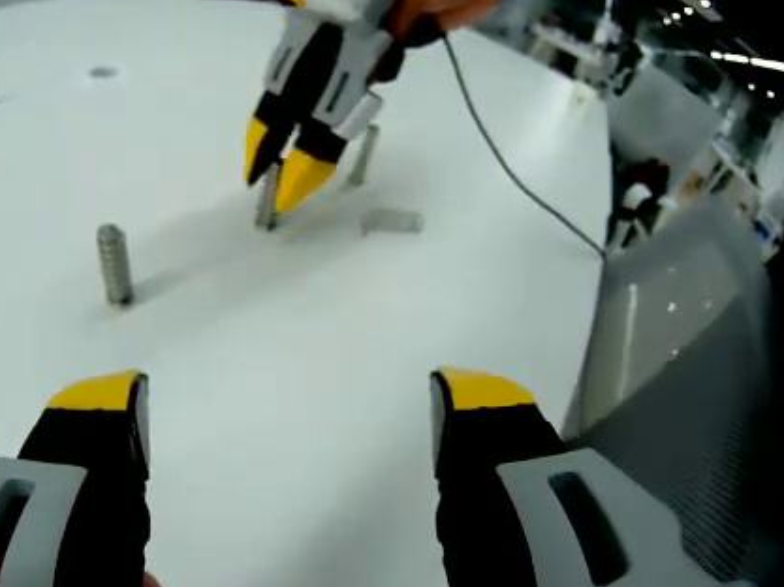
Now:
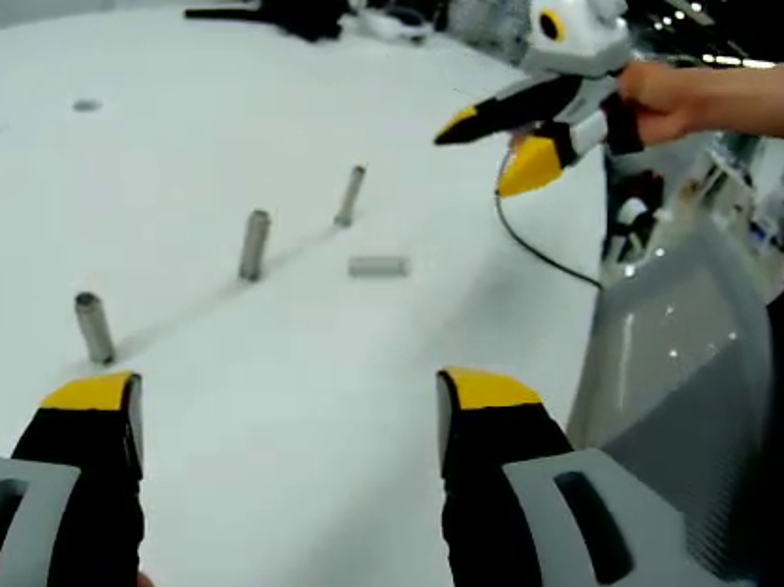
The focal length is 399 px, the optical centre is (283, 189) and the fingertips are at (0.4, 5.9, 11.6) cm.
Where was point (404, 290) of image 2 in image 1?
[416, 246]
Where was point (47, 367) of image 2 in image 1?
[60, 318]
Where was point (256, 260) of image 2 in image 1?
[273, 211]
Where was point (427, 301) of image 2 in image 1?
[439, 257]
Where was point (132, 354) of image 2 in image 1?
[150, 296]
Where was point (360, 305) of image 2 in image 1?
[373, 262]
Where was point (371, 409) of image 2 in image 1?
[379, 372]
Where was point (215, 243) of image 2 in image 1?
[231, 198]
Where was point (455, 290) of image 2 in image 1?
[467, 246]
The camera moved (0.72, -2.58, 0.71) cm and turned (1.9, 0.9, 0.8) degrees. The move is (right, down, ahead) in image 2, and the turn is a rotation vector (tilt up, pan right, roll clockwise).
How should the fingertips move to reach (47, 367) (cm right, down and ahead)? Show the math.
Match in image 1: (60, 318)
Lens distortion: too large to triangulate
Depth ≈ 19.2 cm
Right of the camera ≈ -14.1 cm
Down from the camera ≈ 10.7 cm
From the fingertips = (right, down, depth) − fingertips = (-14.1, 10.7, 19.2) − (0.4, 5.9, 11.6) = (-14.5, 4.8, 7.6) cm
Between the fingers? no
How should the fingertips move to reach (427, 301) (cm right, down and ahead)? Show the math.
Match in image 1: (439, 257)
Lens distortion: too large to triangulate
Depth ≈ 29.6 cm
Right of the camera ≈ 11.5 cm
Down from the camera ≈ 9.0 cm
From the fingertips = (right, down, depth) − fingertips = (11.5, 9.0, 29.6) − (0.4, 5.9, 11.6) = (11.1, 3.1, 18.0) cm
Between the fingers? no
